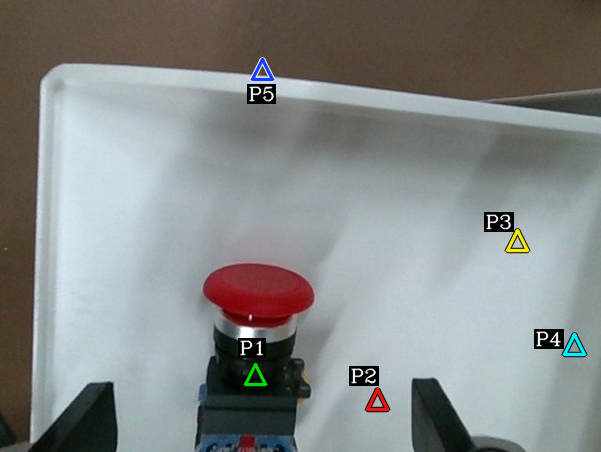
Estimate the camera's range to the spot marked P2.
Approximately 0.229 m
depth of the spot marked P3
Approximately 0.211 m
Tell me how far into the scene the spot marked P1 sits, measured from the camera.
Approximately 0.185 m
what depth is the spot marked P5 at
Approximately 0.323 m
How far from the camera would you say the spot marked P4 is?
Approximately 0.226 m
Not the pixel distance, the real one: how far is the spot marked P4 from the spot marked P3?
Approximately 0.058 m
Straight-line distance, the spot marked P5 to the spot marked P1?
Approximately 0.209 m
